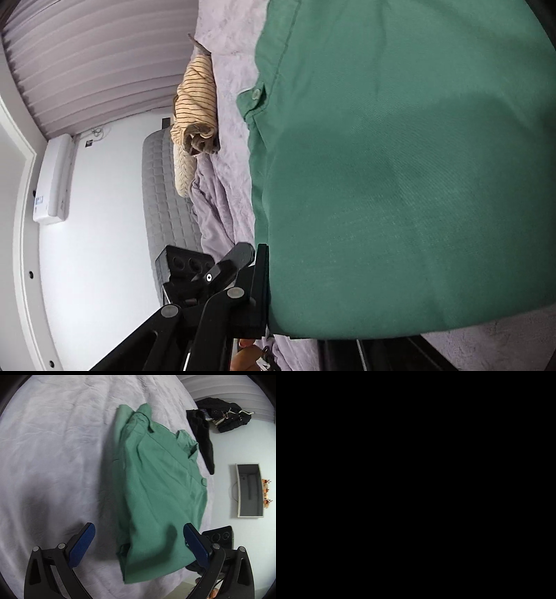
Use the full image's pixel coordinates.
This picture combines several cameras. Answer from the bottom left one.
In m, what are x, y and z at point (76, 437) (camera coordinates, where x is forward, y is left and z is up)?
(0.109, 0.082, 0.072)

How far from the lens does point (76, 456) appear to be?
4.46 inches

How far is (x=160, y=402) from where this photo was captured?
21.7 cm

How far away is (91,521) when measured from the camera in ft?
0.422

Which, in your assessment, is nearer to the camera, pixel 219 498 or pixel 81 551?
pixel 81 551

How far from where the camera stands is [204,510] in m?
0.465

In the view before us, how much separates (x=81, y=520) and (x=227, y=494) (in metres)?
1.684

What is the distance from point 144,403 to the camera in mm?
181

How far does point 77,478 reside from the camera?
11.6 cm

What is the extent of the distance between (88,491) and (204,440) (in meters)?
0.612

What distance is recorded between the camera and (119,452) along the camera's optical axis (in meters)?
0.140

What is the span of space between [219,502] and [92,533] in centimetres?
162.8

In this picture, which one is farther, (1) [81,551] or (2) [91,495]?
(2) [91,495]

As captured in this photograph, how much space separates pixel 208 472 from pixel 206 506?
0.837 ft

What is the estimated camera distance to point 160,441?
0.215 metres

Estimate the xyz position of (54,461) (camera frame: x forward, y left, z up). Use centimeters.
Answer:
(9.4, 10.3, 3.7)
